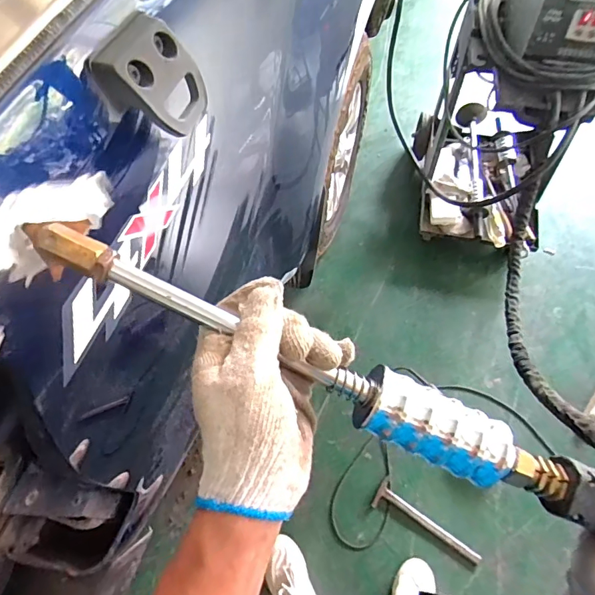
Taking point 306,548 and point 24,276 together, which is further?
point 306,548

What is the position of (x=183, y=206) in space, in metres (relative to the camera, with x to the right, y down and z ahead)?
(-0.118, -0.095, 0.466)

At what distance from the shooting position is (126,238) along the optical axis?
1.293ft

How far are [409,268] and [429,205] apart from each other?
0.759 ft

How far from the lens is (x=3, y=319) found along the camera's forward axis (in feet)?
0.996

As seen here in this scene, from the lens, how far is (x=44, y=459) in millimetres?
400

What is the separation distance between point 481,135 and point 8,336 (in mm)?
1672

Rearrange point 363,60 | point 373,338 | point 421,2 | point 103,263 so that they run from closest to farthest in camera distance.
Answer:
point 103,263
point 363,60
point 373,338
point 421,2

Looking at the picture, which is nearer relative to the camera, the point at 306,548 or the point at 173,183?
the point at 173,183

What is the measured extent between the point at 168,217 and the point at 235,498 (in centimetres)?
28.6

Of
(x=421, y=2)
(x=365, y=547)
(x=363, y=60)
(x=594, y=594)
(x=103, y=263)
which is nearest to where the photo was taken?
(x=103, y=263)

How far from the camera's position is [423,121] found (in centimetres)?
161.3

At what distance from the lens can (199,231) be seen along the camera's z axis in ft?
1.701

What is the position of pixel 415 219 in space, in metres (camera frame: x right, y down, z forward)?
(0.428, -0.287, 1.622)

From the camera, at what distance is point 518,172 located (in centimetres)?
153.6

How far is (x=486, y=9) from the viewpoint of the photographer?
1089 mm

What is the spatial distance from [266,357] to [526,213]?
3.655ft

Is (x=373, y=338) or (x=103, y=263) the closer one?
(x=103, y=263)

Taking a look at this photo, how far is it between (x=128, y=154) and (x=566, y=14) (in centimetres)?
104.6

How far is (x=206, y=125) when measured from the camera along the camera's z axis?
1.536ft

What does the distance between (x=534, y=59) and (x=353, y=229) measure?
2.575 ft

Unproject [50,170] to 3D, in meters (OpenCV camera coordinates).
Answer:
(-0.171, -0.088, 0.310)

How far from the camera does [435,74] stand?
177.5 cm
